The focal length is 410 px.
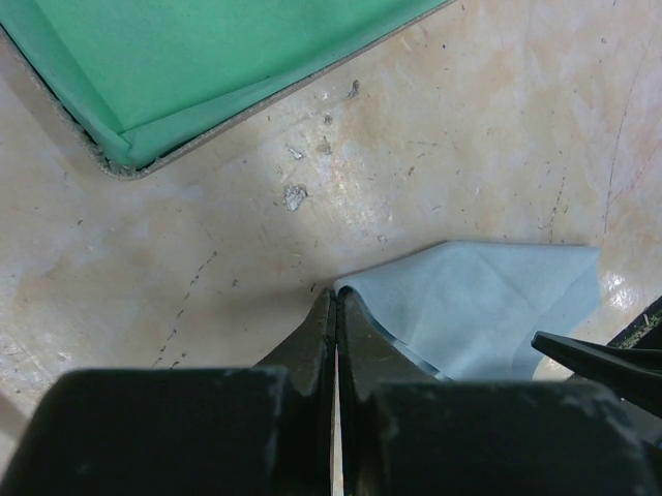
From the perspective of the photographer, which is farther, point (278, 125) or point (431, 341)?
point (431, 341)

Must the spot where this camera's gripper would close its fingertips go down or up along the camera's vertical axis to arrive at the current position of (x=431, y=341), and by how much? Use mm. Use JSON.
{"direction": "down", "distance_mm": 21}

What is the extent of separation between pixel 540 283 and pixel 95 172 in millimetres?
188

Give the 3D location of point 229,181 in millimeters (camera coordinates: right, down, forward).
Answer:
(-35, -22, 131)

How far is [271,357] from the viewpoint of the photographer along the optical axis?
0.287 feet

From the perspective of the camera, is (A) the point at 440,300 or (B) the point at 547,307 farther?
(B) the point at 547,307

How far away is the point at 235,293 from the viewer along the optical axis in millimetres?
138

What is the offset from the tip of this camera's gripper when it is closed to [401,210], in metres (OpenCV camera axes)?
(0.025, -0.034, 0.009)

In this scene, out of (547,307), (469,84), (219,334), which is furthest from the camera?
(547,307)

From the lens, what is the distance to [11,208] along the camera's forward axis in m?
0.109

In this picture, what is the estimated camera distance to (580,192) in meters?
0.197

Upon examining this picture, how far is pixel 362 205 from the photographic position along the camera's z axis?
0.496 ft

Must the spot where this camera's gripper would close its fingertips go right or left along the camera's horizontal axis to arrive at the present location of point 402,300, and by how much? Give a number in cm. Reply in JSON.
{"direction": "right", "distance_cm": 2.6}

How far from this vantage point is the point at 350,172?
0.481 ft

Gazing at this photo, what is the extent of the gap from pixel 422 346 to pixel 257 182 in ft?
0.320

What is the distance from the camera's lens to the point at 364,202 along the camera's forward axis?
151mm

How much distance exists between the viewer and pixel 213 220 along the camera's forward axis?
0.131 metres

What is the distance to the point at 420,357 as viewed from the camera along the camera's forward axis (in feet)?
0.568

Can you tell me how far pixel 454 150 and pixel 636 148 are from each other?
0.118 m

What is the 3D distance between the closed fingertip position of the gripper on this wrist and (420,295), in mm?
36

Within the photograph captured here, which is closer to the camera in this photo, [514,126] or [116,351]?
[116,351]

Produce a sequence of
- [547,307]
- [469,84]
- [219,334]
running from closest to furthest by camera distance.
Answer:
[219,334], [469,84], [547,307]

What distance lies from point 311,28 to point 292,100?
0.023 m

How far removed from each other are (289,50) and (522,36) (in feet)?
0.338

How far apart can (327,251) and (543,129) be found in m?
0.115

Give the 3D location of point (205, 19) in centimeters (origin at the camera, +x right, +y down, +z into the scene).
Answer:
(-3.8, -6.7, 11.7)

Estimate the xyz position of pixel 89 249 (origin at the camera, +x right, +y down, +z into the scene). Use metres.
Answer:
(-0.073, 0.000, 0.118)
